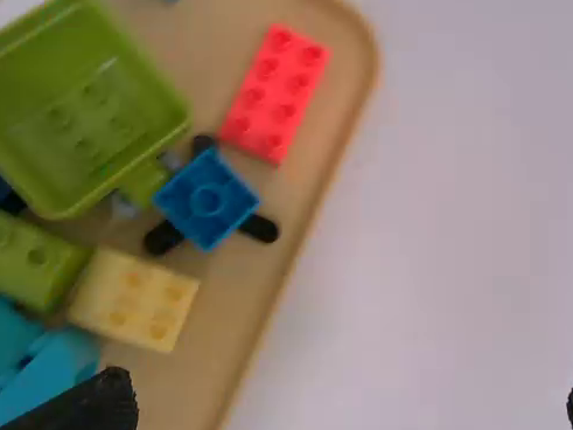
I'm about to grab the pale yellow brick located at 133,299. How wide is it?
4.5 centimetres
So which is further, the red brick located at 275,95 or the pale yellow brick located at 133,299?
the red brick
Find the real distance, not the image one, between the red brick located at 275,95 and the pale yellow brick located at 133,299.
11.0 centimetres
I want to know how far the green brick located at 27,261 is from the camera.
16.7 centimetres
